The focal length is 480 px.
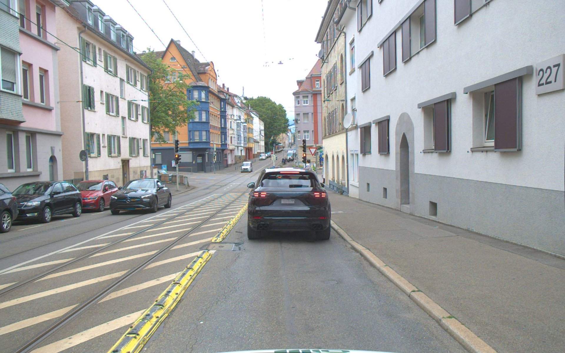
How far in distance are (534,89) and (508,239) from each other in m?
2.75

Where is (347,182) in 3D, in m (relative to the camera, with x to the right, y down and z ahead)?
(3.73, 0.50, 29.14)

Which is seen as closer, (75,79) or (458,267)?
(458,267)

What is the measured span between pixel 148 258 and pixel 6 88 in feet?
58.0

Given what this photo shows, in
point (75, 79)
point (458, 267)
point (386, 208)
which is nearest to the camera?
point (458, 267)

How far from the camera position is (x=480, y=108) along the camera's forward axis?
1057 cm

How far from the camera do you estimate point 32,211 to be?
16326 mm

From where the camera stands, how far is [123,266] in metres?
8.26

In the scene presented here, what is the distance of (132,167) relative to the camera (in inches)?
1574

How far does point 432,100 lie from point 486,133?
2.92m

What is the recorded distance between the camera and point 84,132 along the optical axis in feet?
98.9

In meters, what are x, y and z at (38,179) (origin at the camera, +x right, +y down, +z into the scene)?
(-12.59, 0.26, 24.05)

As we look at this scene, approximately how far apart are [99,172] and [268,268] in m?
27.8

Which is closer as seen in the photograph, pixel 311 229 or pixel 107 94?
pixel 311 229

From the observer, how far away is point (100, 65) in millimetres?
33290

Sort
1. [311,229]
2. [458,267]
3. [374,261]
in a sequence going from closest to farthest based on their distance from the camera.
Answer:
[458,267] < [374,261] < [311,229]

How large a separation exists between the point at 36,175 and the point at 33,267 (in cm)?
1719

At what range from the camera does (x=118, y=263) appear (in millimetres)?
8557

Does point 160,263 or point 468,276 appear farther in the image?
point 160,263

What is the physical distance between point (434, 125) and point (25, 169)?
19135 mm

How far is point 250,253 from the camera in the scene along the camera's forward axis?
31.8 feet

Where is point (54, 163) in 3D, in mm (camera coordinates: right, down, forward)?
(-12869, -522, 26268)

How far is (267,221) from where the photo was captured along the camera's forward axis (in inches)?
408
